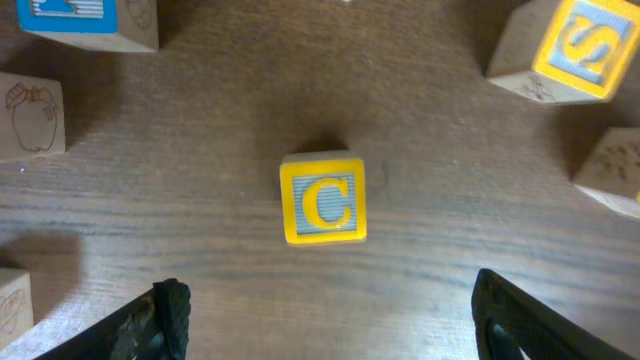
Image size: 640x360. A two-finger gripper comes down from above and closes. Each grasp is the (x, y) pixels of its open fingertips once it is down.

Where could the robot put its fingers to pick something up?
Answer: [[259, 193], [382, 184]]

